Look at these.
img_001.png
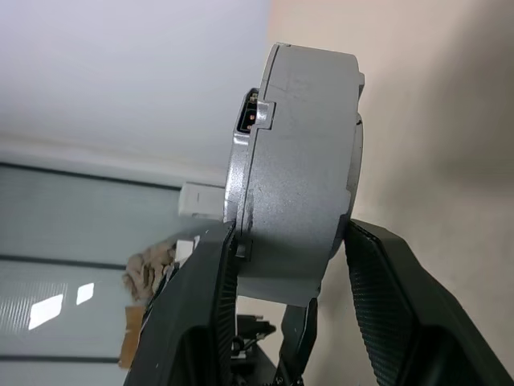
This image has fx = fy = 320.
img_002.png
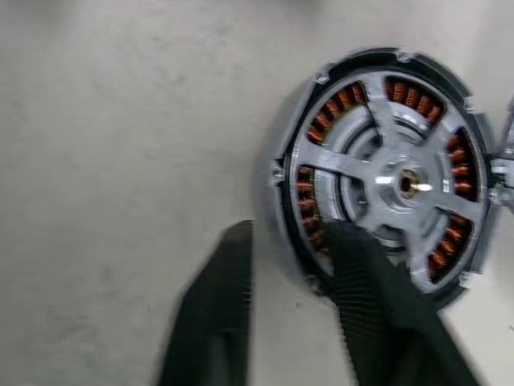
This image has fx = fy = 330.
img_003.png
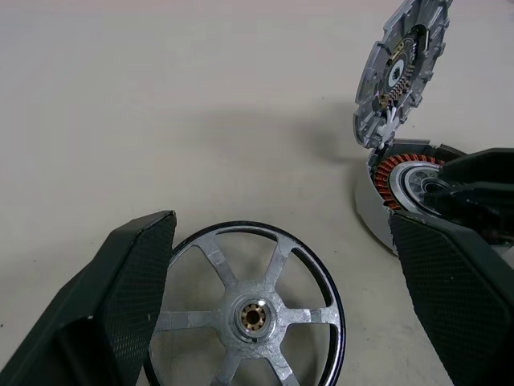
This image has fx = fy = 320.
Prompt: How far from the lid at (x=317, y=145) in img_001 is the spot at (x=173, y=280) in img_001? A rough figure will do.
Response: ~52mm

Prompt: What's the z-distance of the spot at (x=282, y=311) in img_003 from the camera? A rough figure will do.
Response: ~126mm

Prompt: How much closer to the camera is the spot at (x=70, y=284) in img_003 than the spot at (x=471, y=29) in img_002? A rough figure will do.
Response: 101mm

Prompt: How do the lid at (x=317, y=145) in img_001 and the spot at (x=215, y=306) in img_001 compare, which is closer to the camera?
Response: the spot at (x=215, y=306) in img_001

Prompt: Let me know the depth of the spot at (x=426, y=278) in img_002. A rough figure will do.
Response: ~111mm

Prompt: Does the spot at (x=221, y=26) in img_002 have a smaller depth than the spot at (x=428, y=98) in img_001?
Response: yes

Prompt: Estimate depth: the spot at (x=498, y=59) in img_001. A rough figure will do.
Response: ~139mm

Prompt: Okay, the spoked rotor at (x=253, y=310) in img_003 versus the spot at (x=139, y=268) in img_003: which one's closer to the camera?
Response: the spot at (x=139, y=268) in img_003

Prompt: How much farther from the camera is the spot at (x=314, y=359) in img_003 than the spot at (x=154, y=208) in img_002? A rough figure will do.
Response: 32mm

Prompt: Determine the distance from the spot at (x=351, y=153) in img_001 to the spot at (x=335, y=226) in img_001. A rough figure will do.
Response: ~20mm

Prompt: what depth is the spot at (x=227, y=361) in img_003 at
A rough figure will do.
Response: ~114mm

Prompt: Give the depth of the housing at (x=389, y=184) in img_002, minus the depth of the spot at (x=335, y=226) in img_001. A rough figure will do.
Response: 20mm

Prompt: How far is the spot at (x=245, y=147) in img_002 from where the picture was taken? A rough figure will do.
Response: ~119mm

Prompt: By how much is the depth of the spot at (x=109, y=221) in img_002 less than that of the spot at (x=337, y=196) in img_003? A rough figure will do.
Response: 112mm

